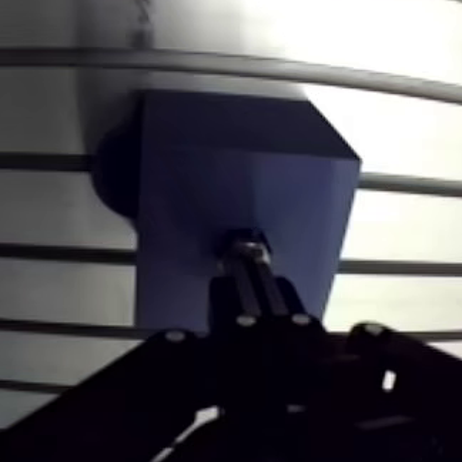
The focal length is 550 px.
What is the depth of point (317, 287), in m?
0.20
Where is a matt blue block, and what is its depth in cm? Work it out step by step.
Position in the image: (248, 163)
Edges: (139, 208), (347, 218)
Size in pixels = √((347 − 139)² + (218 − 208)²) = 208 px
Actual size ≈ 7.2 cm
Depth = focal length × actual size / size in pixels = 550 × 7.2 / 208 = 19.0 cm
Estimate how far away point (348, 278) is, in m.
0.28
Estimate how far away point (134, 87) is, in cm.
23.2
